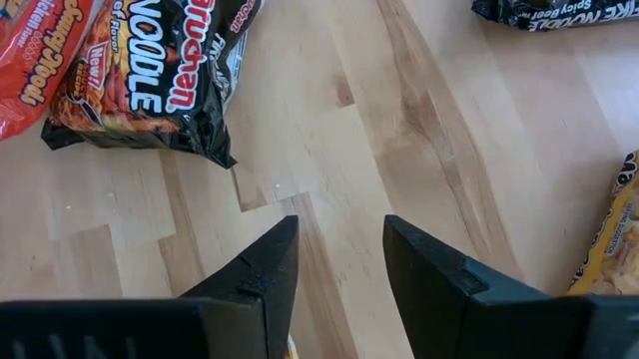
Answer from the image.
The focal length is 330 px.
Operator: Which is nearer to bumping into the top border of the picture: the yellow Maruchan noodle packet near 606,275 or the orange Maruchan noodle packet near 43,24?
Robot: The orange Maruchan noodle packet.
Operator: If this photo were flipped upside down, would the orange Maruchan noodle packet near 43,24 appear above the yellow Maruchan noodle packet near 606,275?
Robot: No.
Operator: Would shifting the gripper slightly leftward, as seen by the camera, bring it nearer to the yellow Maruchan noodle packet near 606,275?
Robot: No.
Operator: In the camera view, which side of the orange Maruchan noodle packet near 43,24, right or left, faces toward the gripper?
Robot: Right.
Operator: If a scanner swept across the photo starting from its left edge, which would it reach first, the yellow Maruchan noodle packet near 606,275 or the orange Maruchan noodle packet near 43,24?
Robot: The orange Maruchan noodle packet.
